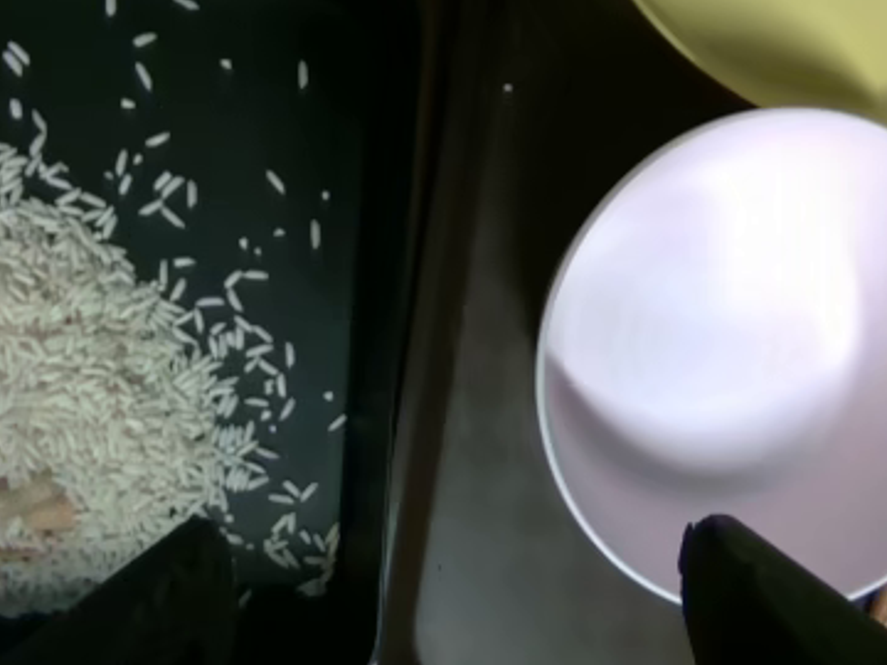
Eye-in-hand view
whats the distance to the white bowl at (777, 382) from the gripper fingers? 16.7 centimetres
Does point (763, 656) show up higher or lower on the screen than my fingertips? lower
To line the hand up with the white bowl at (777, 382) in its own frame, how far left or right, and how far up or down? right by 9.5 centimetres / down by 5.7 centimetres
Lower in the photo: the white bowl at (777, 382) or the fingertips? the fingertips
